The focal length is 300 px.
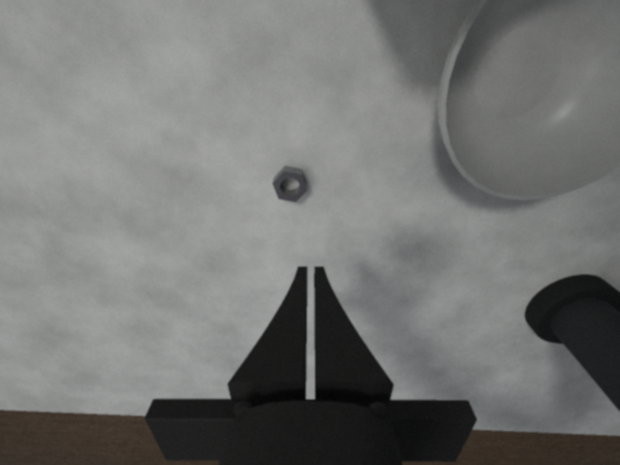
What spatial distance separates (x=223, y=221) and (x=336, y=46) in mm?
172

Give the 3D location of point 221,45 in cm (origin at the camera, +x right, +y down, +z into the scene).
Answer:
(-6.2, -13.1, 21.1)

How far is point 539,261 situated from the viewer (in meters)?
0.31

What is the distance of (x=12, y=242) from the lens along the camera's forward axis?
0.956 feet

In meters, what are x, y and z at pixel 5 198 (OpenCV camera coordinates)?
(-0.269, -0.030, 0.268)

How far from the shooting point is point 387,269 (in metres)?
0.32

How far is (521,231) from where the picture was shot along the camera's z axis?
0.29 meters

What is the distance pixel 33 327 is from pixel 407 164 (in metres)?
0.45

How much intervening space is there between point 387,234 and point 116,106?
0.25 m

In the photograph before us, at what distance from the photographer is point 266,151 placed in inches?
9.86

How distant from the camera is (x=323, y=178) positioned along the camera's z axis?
0.864 feet

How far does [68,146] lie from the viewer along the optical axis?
0.805 ft

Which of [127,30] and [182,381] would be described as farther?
[182,381]

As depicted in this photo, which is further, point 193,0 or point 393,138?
point 393,138

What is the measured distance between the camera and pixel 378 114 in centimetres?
23.7

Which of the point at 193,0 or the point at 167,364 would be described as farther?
the point at 167,364

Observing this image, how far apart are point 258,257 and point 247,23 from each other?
7.65 inches
